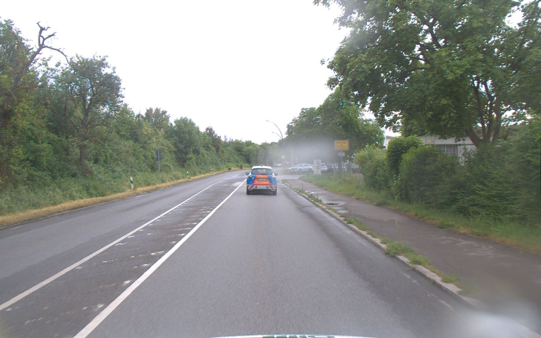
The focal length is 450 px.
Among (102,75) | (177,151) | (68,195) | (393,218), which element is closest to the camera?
(393,218)

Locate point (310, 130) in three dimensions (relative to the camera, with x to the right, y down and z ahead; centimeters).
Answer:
(426, -405, 5415)

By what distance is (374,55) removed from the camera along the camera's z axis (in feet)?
44.8

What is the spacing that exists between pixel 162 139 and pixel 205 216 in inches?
2499

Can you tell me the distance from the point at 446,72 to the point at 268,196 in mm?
13967

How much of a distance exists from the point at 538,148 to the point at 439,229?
8.92 feet

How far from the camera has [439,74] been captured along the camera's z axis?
12410 mm

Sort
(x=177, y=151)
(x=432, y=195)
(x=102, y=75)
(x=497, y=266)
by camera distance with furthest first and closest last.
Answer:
(x=177, y=151) → (x=102, y=75) → (x=432, y=195) → (x=497, y=266)

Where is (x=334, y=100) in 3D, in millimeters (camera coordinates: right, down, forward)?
(7227, -7638, 55580)

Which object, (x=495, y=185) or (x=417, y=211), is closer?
(x=495, y=185)

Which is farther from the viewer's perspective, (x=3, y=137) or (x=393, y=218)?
(x=3, y=137)

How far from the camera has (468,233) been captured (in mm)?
9954

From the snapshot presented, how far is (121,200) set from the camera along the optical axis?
23.7 metres

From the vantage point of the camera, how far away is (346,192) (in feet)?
78.9

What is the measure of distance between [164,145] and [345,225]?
54.6 metres

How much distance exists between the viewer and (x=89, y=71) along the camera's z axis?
27.2m

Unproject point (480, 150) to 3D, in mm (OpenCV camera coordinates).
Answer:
(5774, -415, 12750)

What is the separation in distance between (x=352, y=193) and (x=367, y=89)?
9589 millimetres

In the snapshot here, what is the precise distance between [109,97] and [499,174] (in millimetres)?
24824

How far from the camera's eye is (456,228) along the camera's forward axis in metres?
10.8

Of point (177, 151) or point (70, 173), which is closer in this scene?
point (70, 173)

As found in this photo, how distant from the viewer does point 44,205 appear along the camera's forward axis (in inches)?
770

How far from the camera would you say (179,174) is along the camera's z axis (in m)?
58.1
